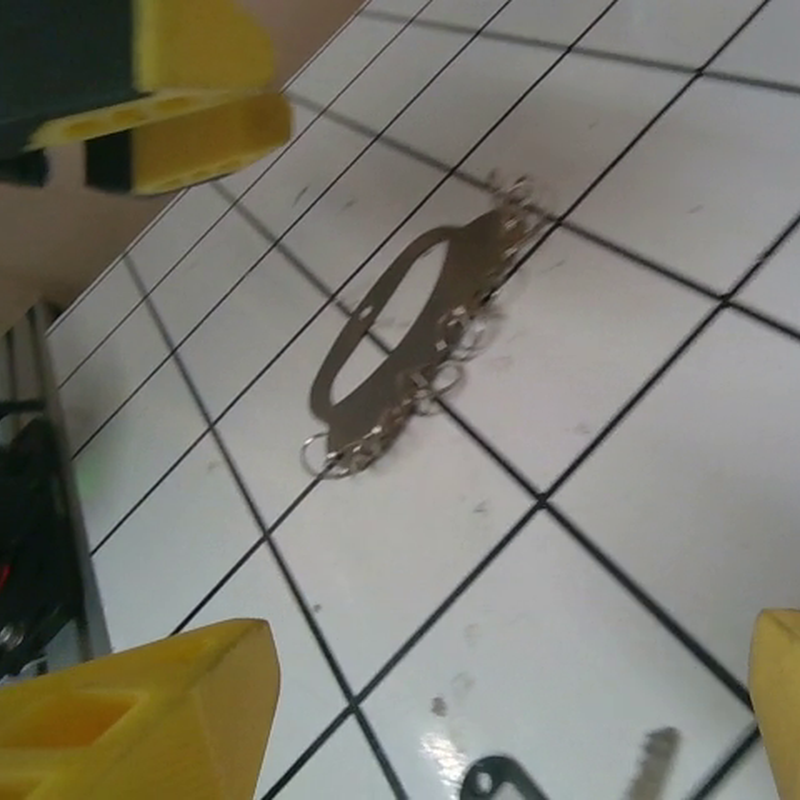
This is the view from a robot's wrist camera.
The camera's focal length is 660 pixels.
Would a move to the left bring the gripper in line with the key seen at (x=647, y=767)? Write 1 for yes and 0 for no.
0
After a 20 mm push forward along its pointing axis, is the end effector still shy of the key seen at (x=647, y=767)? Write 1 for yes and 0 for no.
1
